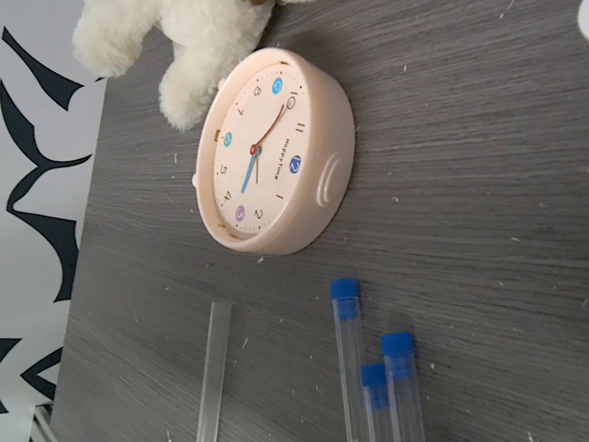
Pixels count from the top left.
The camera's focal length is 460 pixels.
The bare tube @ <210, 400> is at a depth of three hundred thirty-nine millimetres.
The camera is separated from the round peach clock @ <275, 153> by two hundred seventy-six millimetres.
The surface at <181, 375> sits three hundred eighty-three millimetres from the camera.
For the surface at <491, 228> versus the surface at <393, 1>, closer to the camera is the surface at <491, 228>.
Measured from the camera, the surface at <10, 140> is six hundred twenty-four millimetres away.
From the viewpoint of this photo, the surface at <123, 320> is four hundred eighty-eight millimetres away.
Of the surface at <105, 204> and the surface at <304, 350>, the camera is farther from the surface at <105, 204>.
